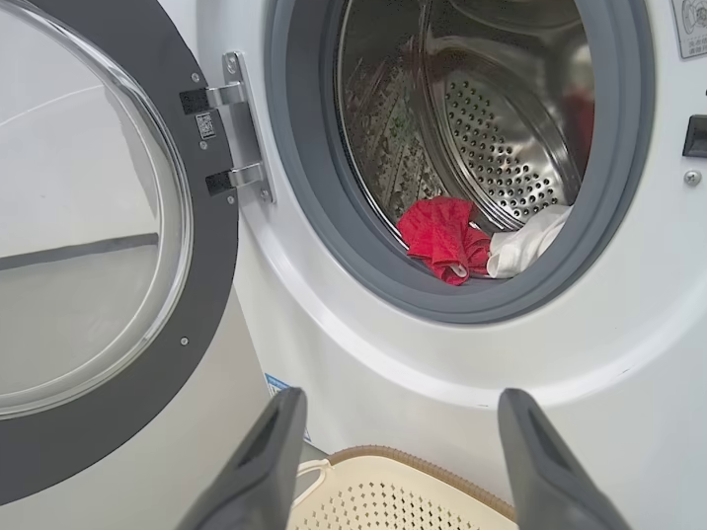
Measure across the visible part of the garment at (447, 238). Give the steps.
Real span ≈ 8.0 cm
Edges: (409, 254), (475, 228)
Span in pixels = √((475 − 409)² + (254 − 228)²) = 71 px
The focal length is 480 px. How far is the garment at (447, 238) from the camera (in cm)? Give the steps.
Distance = focal length × real span ÷ span in pixels = 480 × 8.0 ÷ 71 = 54.1 cm
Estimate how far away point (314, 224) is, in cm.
50.0
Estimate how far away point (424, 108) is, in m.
0.679
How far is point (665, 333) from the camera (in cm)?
31.2
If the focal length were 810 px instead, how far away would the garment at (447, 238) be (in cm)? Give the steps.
Distance = focal length × real span ÷ span in pixels = 810 × 8.0 ÷ 71 = 91.3 cm
